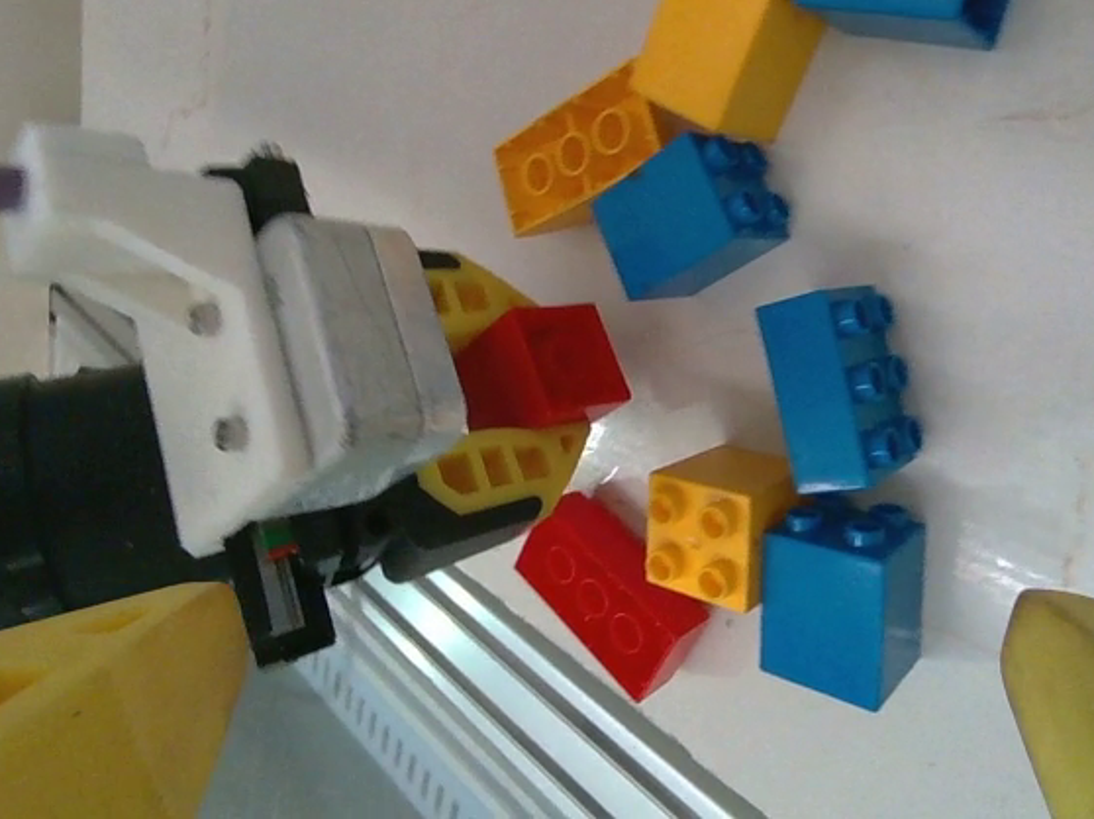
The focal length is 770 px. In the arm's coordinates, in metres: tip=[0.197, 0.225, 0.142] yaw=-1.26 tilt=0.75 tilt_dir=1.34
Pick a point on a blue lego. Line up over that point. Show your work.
Blue lego: at (693, 212)
Where the gripper would land: (944, 438)
Error right in the image ≈ -0.056 m
Error up in the image ≈ 0.057 m
Image right, in the arm's axes = (cos(yaw), sin(yaw)) = (cos(-1.26), sin(-1.26)) = (0.306, -0.952)
Image up, in the arm's axes = (-sin(yaw), cos(yaw)) = (0.952, 0.306)
Move = error right × image right + error up × image up = -0.056 × (0.306, -0.952) + 0.057 × (0.952, 0.306) = (0.037, 0.071) m
New position = tip + move = (0.197, 0.225) + (0.037, 0.071) = (0.234, 0.296) m
Distance to move = √(0.037² + 0.071²) = 0.080 m
Lined up before moving (within 0.02 m)? 0.080 ≥ 0.02, so no
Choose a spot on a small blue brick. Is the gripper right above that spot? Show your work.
Small blue brick: at (842, 569)
Where the gripper would land: (944, 438)
Error right in the image ≈ -0.014 m
Error up in the image ≈ -0.029 m
Image right, in the arm's axes = (cos(yaw), sin(yaw)) = (cos(-1.26), sin(-1.26)) = (0.306, -0.952)
Image up, in the arm's axes = (-sin(yaw), cos(yaw)) = (0.952, 0.306)
Move = error right × image right + error up × image up = -0.014 × (0.306, -0.952) + (-0.029) × (0.952, 0.306) = (-0.032, 0.004) m
New position = tip + move = (0.197, 0.225) + (-0.032, 0.004) = (0.165, 0.229) m
Distance to move = √((-0.032)² + 0.004²) = 0.032 m
Lined up (within 0.02 m)? 0.032 ≥ 0.02, so no
